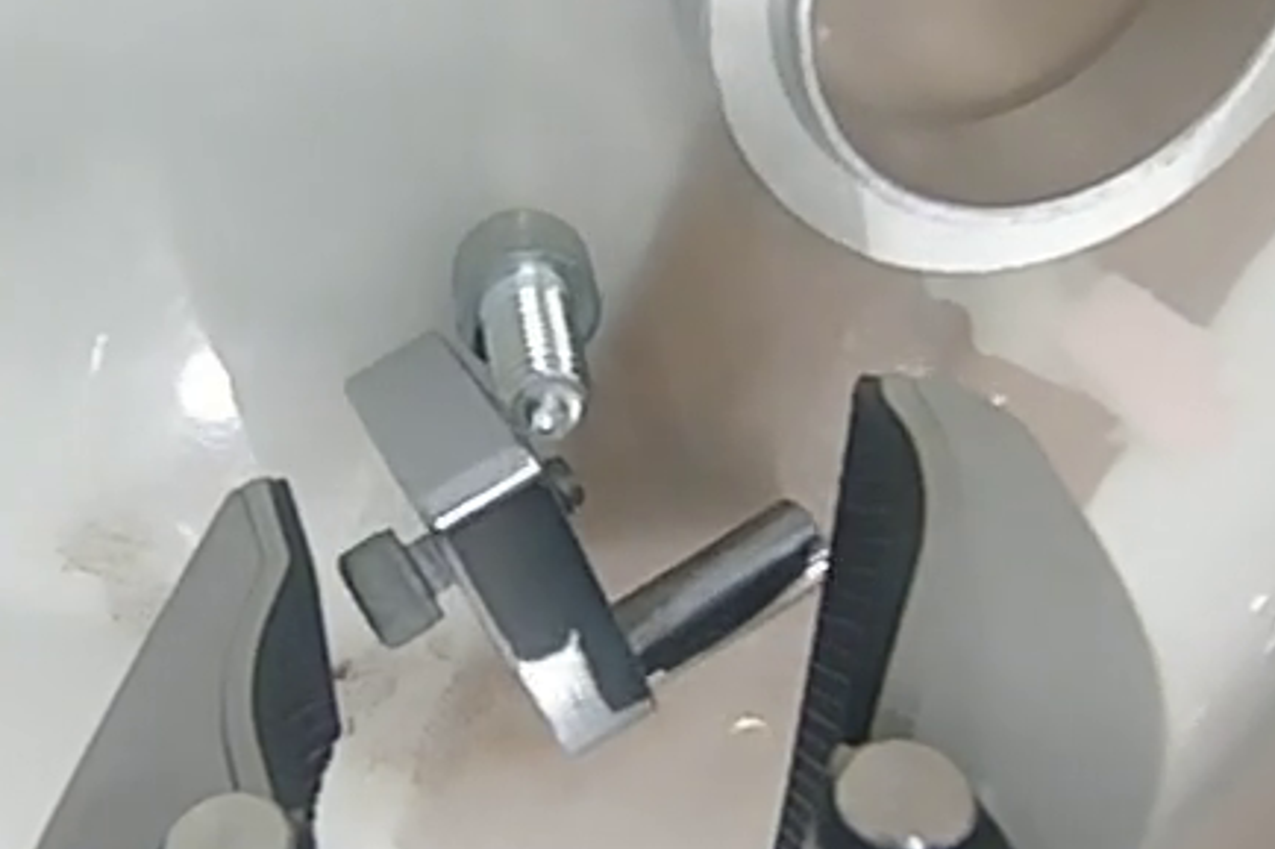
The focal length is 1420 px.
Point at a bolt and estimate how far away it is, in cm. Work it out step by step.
Pixel: (530, 304)
Opposite edges: (505, 212), (563, 443)
Apparent size = sqrt((563 - 505)^2 + (443 - 212)^2) = 238 px
Real size: about 2.1 cm
Distance from the camera = focal length * real size / apparent size = 1420 * 2.1 / 238 = 12.5 cm
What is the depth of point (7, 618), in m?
0.146
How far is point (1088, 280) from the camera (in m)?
0.139
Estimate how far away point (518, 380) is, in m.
0.125
